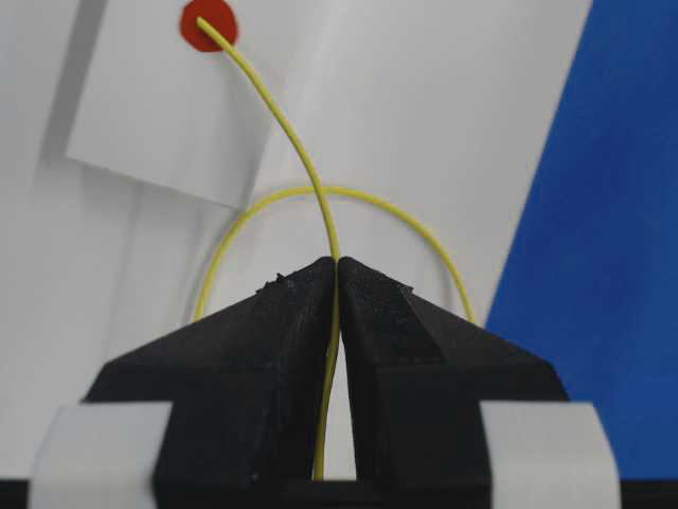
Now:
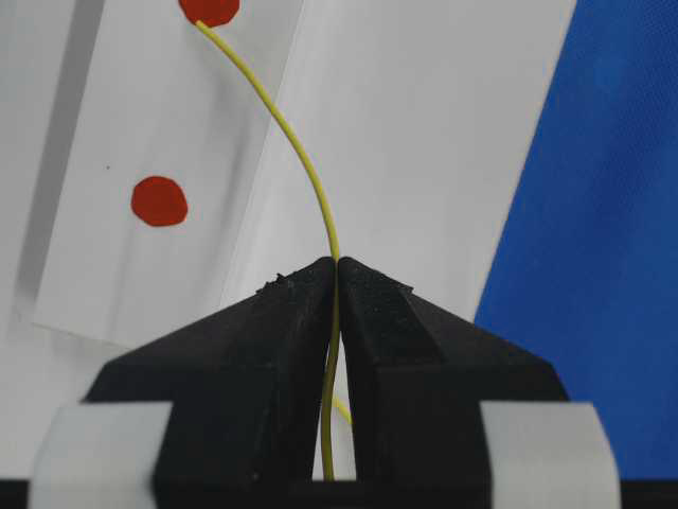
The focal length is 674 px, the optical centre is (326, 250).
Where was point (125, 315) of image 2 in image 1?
[165, 149]
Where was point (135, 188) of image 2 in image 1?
[180, 8]
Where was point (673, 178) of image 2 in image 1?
out of view
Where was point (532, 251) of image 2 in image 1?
[586, 118]
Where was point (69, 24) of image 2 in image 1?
out of view
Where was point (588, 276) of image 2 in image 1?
[644, 146]
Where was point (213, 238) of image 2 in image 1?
[261, 66]
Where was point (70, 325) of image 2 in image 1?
[105, 158]
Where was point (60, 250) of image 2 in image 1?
[99, 75]
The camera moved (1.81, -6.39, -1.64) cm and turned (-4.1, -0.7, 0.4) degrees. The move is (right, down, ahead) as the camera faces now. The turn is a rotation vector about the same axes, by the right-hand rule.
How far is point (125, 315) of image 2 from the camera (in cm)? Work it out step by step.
Same point in image 1: (165, 149)
Lens distortion: small
With the camera's turn undone = (165, 149) rotated by (4.1, 0.7, -0.4) degrees = (171, 101)
Parallax in y = 101 − 315 = -214 px
Pixels from centre = 101 − 250 = -149 px
Depth = (focal length × move down − pixels from centre × move ahead) / parallax = (674 × (-6.39) − (-149) × (-1.64)) / (-214) = (-4306.86 − 244.36) / (-214) = -4551.22 / (-214) = 21.3 cm
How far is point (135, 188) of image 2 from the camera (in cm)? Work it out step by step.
Same point in image 1: (180, 8)
Lens distortion: small
With the camera's turn undone = (180, 8) rotated by (4.1, 0.7, -0.4) degrees = (183, -46)
Parallax in y = -46 − 188 = -234 px
Pixels from centre = -46 − 250 = -296 px
Depth = (focal length × move down − pixels from centre × move ahead) / parallax = (674 × (-6.39) − (-296) × (-1.64)) / (-234) = (-4306.86 − 485.44) / (-234) = -4792.3 / (-234) = 20.5 cm
